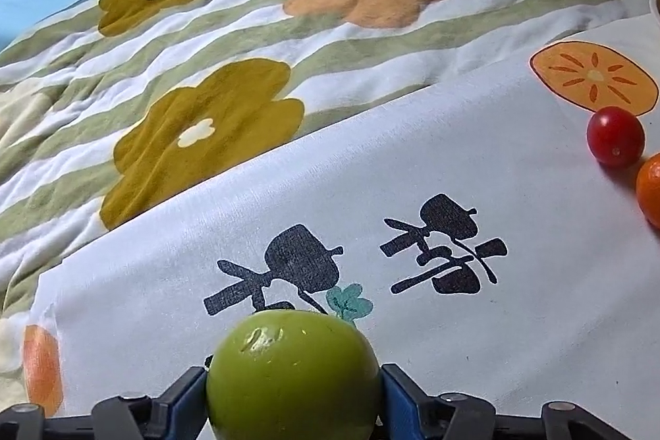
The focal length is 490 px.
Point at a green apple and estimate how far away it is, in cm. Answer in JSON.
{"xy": [293, 381], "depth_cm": 12.3}
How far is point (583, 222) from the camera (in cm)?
19.1
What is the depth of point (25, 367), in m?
0.202
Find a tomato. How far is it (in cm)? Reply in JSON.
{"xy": [615, 134], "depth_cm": 18.9}
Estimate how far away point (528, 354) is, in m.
0.166
